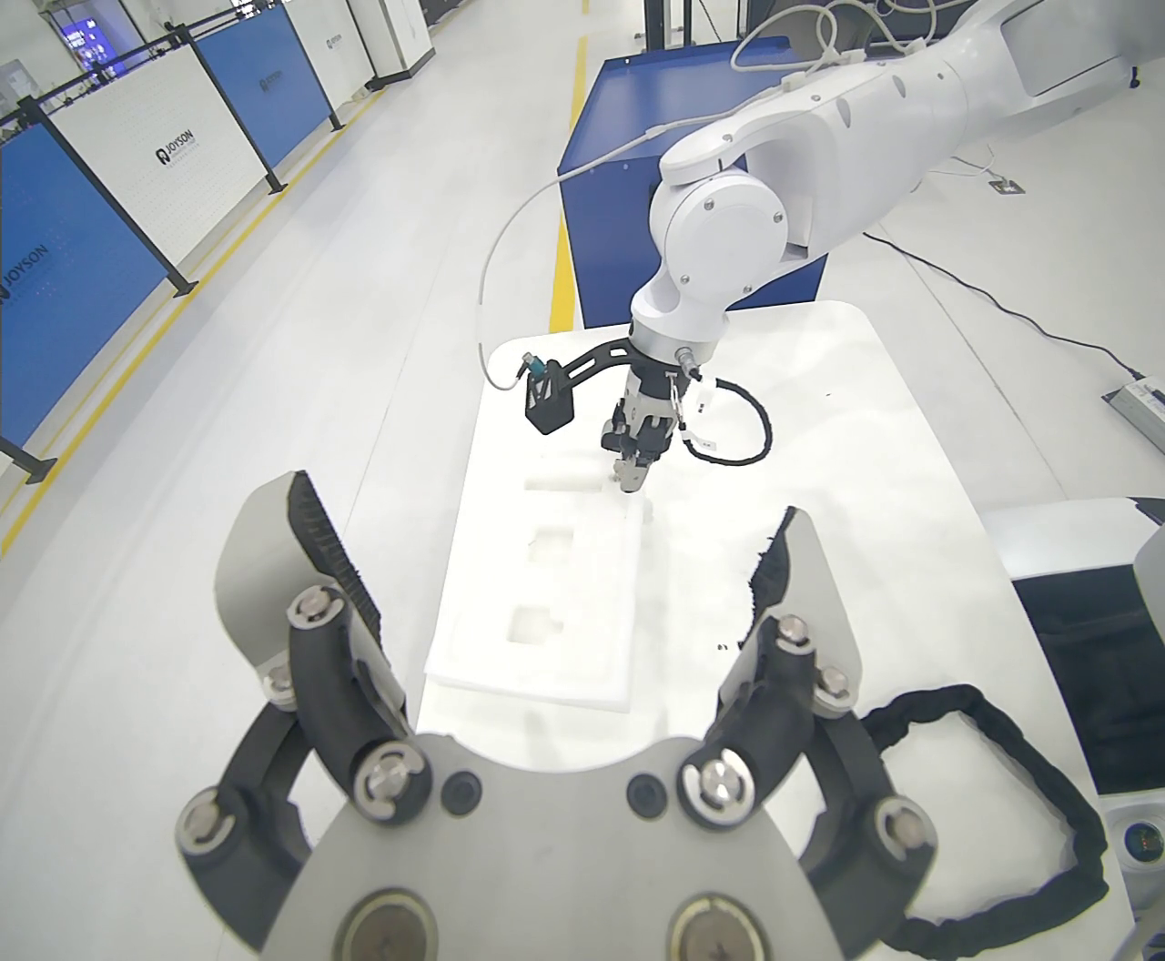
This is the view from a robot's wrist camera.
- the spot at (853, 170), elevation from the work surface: 13.0 inches
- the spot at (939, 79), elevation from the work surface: 14.5 inches
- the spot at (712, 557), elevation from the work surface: 0.0 inches
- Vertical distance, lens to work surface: 18.0 inches
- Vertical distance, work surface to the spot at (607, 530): 1.4 inches
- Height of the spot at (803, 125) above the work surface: 14.1 inches
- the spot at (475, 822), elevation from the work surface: 15.3 inches
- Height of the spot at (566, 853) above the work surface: 15.2 inches
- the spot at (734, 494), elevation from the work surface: 0.0 inches
